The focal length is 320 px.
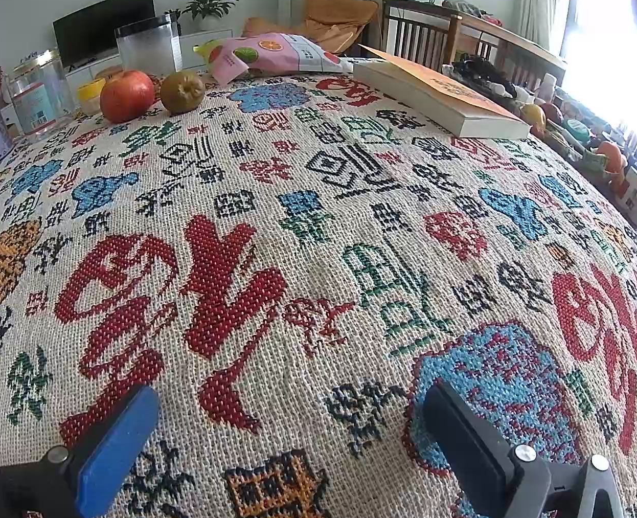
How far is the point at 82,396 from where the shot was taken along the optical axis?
0.312 feet

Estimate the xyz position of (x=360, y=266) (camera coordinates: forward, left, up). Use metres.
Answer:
(0.152, -0.020, -0.003)

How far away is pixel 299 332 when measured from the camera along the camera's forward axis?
125mm

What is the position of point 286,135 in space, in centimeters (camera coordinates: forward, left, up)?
(24.6, 2.5, 10.3)

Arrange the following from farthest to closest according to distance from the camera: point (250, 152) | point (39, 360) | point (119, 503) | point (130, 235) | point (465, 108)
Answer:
point (465, 108) → point (250, 152) → point (130, 235) → point (39, 360) → point (119, 503)

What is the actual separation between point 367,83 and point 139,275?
0.37 m

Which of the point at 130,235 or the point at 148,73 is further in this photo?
the point at 148,73

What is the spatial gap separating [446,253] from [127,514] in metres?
0.19

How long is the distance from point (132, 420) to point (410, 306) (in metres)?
0.12

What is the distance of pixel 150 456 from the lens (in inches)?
3.32

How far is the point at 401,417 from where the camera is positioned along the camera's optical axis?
103mm

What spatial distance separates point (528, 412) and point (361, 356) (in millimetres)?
82

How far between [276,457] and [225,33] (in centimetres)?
286.8

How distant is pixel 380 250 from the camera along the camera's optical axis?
162 millimetres

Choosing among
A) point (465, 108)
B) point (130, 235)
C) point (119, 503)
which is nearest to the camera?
point (119, 503)

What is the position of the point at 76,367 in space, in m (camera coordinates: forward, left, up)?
(0.103, 0.107, -0.045)

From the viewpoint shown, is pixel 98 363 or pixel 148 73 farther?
pixel 148 73

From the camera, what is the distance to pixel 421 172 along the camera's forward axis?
21.9 cm

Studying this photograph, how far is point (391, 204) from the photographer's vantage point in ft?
0.61

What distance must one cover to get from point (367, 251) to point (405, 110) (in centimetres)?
23.1

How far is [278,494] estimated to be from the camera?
82 mm

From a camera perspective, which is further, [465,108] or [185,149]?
[465,108]

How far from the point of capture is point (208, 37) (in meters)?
2.01
